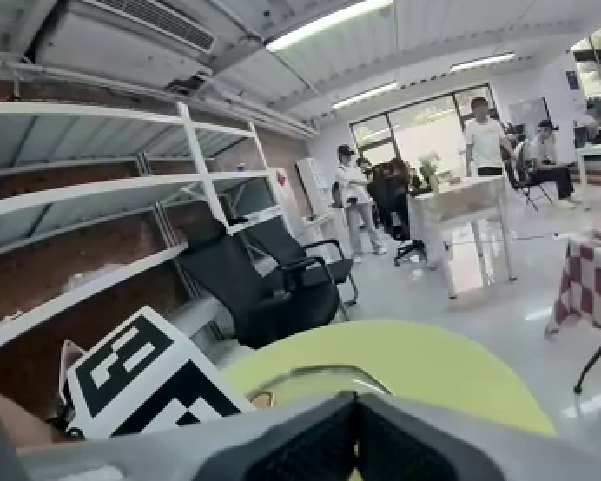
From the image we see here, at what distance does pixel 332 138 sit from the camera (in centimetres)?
522.4

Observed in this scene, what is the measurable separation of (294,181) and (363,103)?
2.166 metres

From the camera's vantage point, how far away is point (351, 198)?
3.550 metres

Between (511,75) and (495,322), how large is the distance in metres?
5.706

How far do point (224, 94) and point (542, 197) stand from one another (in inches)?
185.21

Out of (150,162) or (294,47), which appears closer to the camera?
(150,162)

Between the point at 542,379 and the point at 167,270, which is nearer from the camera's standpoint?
the point at 542,379

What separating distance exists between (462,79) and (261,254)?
519.9cm

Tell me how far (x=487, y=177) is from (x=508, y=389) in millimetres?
1832

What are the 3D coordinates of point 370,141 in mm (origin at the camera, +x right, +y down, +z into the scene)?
(1360, -2021, 5029)

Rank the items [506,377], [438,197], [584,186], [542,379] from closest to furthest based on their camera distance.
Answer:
[506,377], [542,379], [438,197], [584,186]

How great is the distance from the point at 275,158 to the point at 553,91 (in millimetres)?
5800

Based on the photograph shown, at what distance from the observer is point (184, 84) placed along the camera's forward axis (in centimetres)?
248.2

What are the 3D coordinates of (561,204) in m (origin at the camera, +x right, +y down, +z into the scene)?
(3.427, -0.575, 2.451)

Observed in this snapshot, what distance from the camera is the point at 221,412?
113 mm

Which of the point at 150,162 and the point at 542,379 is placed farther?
the point at 150,162

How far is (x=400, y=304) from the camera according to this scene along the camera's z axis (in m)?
1.982

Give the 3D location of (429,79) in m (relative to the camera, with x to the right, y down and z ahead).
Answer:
(2.469, -3.359, 4.497)

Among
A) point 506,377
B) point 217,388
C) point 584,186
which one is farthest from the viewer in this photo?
point 584,186

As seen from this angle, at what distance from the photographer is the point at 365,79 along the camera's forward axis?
400.6cm

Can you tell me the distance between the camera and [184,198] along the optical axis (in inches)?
95.80

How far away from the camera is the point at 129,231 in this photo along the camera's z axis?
192.2 cm

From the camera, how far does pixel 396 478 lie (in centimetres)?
6.6
